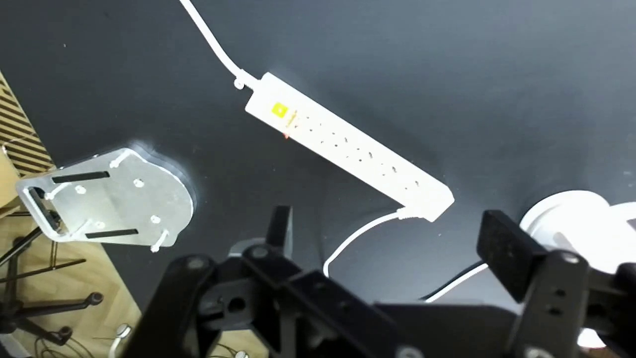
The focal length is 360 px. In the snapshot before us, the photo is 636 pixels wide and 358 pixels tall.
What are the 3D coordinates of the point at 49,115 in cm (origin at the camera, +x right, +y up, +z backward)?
(-39.8, 9.8, -53.8)

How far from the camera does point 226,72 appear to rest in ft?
1.629

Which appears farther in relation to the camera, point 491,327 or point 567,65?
point 567,65

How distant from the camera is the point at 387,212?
59.9 cm

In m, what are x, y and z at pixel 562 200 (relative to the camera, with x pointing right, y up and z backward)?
(0.379, -0.030, -0.570)

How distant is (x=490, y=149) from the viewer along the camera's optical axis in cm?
54.0

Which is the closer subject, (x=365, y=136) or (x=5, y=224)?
(x=365, y=136)

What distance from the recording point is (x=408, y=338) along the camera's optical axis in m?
0.073

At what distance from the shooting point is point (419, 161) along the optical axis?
55.3cm

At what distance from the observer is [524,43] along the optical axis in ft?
1.525

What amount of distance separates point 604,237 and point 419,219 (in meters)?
0.260

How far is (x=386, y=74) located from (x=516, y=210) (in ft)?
1.028

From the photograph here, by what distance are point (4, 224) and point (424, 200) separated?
1.782 meters

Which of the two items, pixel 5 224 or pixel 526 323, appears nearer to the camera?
pixel 526 323

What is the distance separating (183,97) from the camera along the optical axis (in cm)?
51.7

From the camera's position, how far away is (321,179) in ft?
1.883

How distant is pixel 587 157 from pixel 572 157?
0.82 inches

